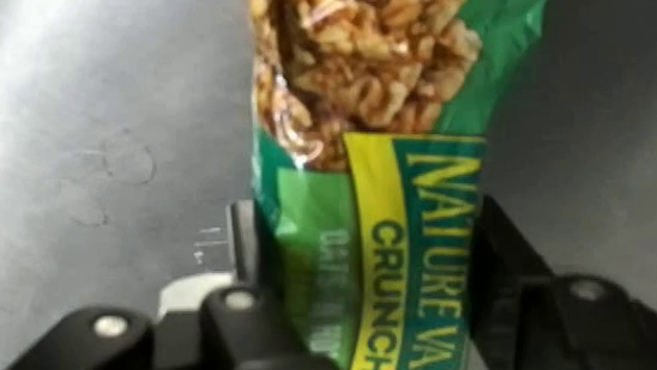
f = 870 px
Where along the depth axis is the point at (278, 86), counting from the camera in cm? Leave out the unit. 13.8
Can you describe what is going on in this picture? A green and yellow Nature Valley Crunchy granola bar wrapper is seen close up between the black parts of a gripper. Behind it is a plain grey surface with a few faint marks, and the picture is a little blurry.
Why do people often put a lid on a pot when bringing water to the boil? A lid keeps the heat in, so the water boils sooner.
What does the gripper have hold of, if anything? It appears to be holding a wrapped granola bar.
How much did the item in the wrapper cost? I can't tell the price from the photo.
